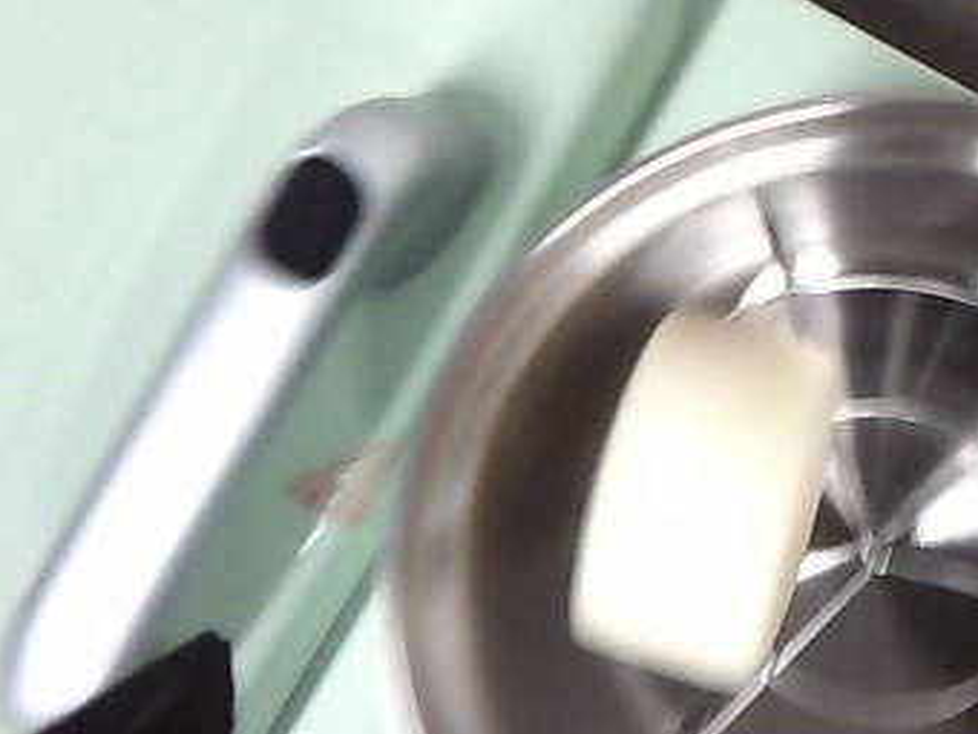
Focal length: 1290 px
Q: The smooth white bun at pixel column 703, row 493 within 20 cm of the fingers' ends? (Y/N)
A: Y.
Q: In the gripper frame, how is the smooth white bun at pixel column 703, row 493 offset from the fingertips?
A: Right: 1.3 cm, down: 2.0 cm, forward: 7.7 cm.
